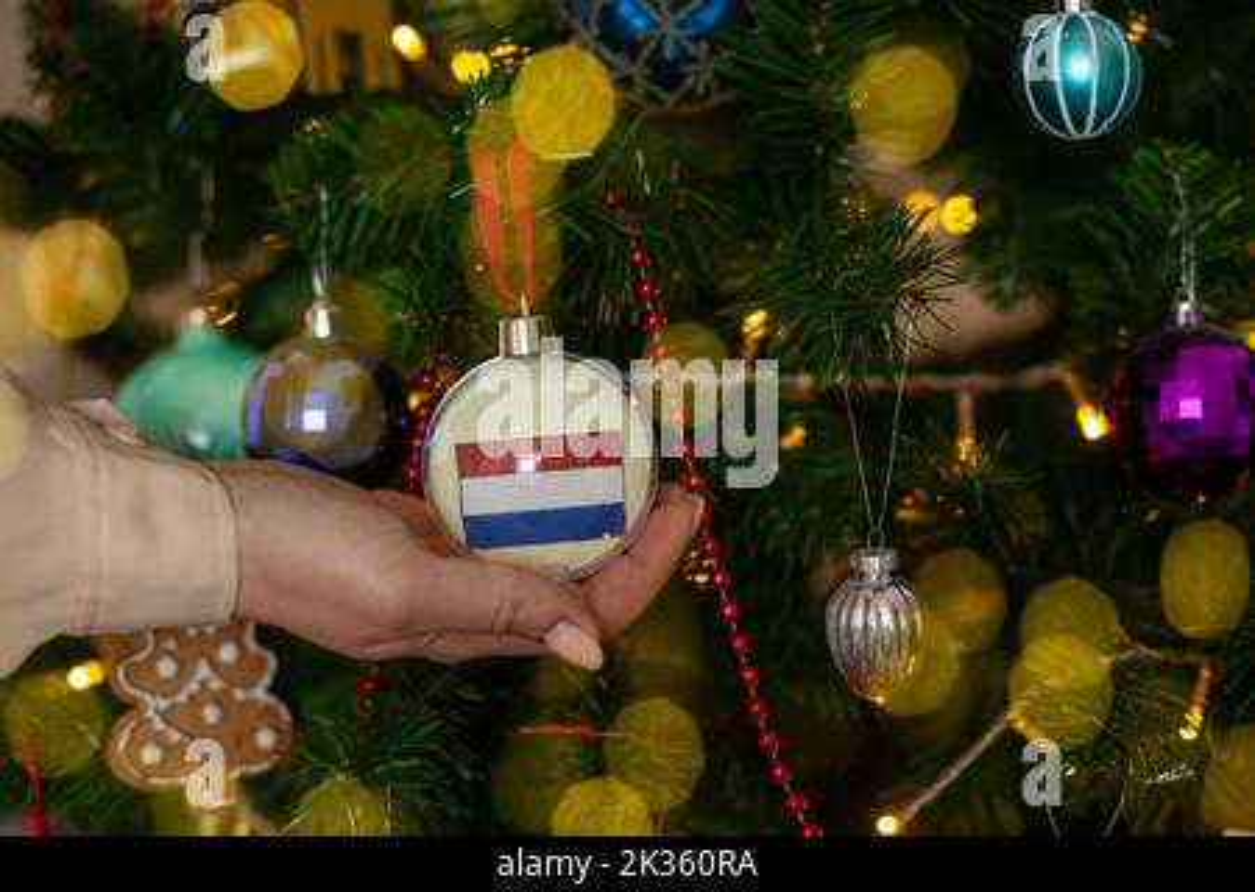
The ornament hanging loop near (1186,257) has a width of 0.006 m.
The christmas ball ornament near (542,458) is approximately 0.083 m in width.
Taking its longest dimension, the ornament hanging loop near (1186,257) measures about 0.060 m.
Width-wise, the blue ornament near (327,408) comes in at 0.064 m.
